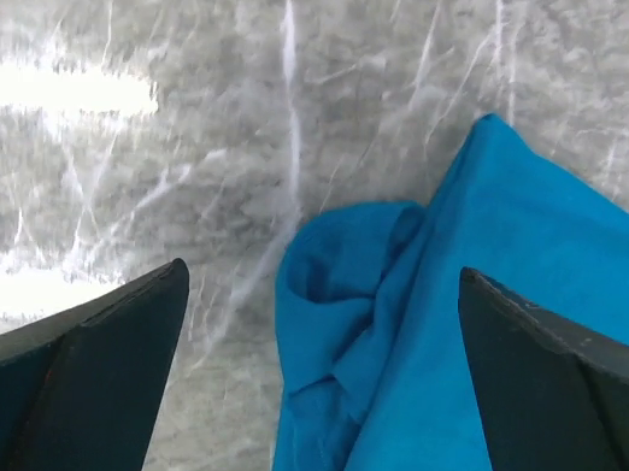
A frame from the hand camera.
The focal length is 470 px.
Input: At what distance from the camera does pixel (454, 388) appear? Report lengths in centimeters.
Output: 21.6 centimeters
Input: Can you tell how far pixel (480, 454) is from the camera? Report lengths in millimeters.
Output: 231 millimeters
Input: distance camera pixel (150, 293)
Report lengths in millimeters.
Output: 124 millimeters
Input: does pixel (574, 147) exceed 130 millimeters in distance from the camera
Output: yes
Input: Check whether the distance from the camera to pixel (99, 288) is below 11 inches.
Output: yes
